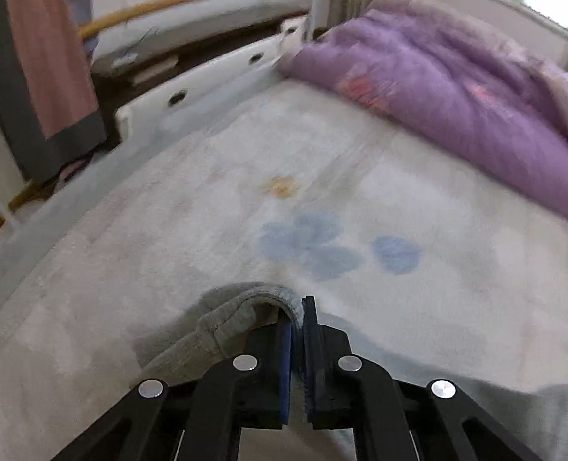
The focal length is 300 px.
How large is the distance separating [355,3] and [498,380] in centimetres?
314.7

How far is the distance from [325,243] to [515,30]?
3026mm

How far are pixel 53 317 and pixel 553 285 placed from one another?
2.137ft

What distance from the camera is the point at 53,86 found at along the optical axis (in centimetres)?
72.1

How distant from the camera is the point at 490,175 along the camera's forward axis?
44.0cm

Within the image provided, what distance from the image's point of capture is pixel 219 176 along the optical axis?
39.8cm

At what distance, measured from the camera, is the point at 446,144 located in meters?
0.471

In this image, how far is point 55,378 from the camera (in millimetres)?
220

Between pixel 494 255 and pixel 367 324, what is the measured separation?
21.6 cm

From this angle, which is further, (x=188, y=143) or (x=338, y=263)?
(x=188, y=143)

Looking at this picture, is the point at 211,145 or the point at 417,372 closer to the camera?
the point at 417,372

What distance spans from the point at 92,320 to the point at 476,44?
1029 millimetres

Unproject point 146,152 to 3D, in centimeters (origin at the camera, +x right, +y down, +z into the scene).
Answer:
(-21.1, -11.8, 42.1)

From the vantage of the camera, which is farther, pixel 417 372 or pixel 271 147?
pixel 271 147

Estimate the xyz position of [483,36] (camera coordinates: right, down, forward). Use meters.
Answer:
(0.615, -0.608, 0.644)

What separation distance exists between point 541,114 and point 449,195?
434 millimetres

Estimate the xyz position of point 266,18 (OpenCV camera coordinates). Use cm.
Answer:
(-12.5, -134.3, 157.9)

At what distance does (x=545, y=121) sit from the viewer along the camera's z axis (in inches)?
18.09

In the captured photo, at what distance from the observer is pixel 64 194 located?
0.346 metres

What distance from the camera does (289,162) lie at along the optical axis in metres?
0.419

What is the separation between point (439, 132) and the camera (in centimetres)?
46.9
